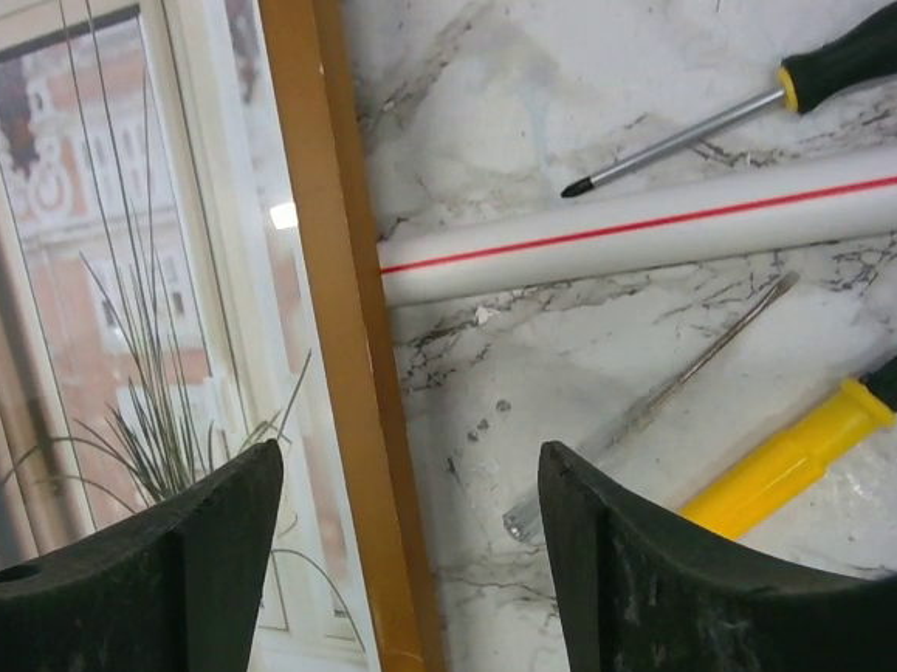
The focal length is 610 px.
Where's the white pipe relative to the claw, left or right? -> right
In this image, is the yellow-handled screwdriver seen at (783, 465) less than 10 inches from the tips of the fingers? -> yes
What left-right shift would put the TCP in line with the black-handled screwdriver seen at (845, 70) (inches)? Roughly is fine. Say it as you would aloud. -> five inches to the right
